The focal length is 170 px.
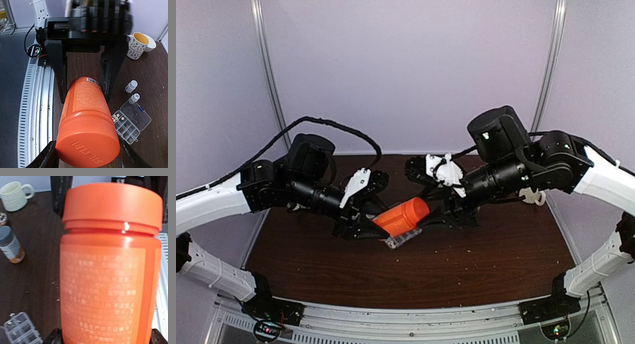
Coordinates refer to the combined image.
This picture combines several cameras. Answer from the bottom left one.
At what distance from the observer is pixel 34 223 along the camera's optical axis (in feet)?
1.81

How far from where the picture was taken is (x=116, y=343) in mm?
65

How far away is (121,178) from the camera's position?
0.66 metres

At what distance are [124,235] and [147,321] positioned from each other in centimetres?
4.1

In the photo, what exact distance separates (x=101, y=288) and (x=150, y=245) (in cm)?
2.6

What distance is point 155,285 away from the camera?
0.07m

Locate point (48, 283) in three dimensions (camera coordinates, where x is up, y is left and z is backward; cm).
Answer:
(-5.9, 9.3, -42.4)

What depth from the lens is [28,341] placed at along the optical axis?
1.114ft

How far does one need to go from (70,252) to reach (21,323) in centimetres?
36.0

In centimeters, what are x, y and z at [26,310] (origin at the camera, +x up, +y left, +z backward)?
(-12.4, 14.3, -38.7)

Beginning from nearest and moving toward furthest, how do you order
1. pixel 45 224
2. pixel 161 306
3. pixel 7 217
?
1. pixel 161 306
2. pixel 45 224
3. pixel 7 217

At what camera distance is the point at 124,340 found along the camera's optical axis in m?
0.07

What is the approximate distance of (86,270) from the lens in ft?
0.21

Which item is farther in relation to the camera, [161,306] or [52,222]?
[52,222]

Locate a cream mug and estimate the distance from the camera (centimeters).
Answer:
[15, 195], 55.9 centimeters

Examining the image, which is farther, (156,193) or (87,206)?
(156,193)

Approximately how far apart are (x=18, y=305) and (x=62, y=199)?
37.9 cm

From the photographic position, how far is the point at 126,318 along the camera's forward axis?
0.06m
